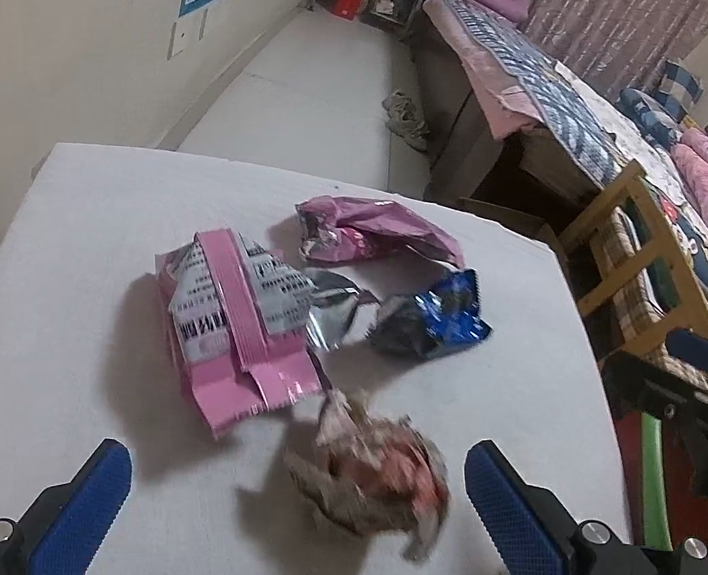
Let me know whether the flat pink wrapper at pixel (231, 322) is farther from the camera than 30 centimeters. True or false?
False
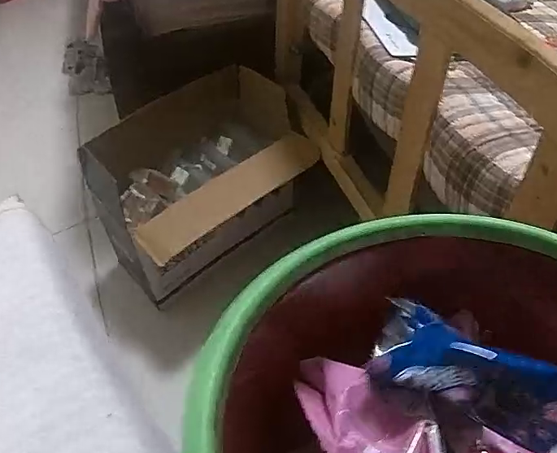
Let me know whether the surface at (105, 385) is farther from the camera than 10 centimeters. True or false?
True
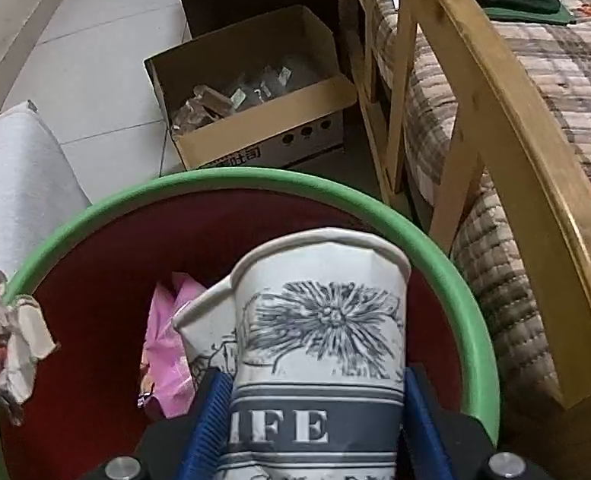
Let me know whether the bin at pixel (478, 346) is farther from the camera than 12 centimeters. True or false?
True
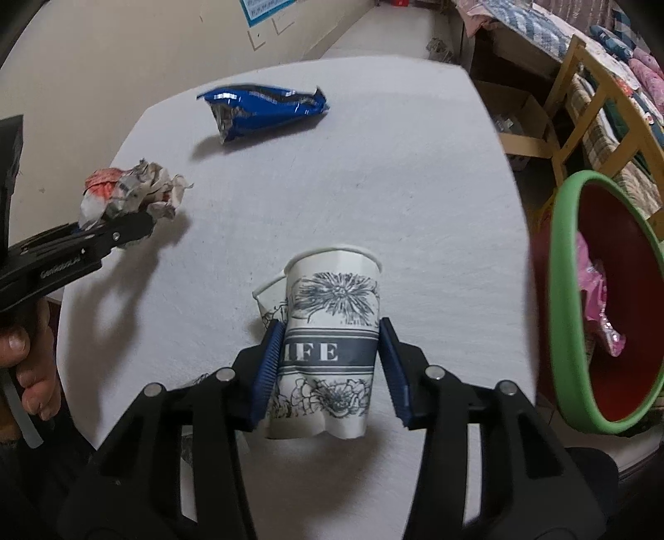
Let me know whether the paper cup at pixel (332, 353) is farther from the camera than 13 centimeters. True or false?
False
